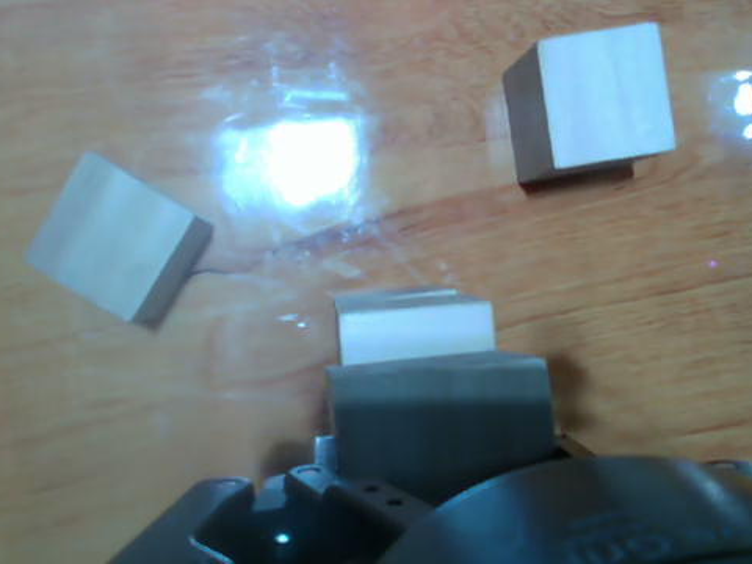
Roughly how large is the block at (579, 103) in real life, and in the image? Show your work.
Real size ≈ 7.5 cm
Edge pixels: (509, 114), (666, 90)
Size in pixels = sqrt((666 - 509)^2 + (114 - 90)^2) = 159 px
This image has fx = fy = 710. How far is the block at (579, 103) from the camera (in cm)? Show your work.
Depth = focal length * real size / size in pixels = 710 * 7.5 / 159 = 33.5 cm
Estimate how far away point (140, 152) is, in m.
0.390
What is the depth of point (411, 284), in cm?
39.4
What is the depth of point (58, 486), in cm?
39.4
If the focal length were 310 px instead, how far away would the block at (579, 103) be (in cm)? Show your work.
Depth = focal length * real size / size in pixels = 310 * 7.5 / 159 = 14.6 cm
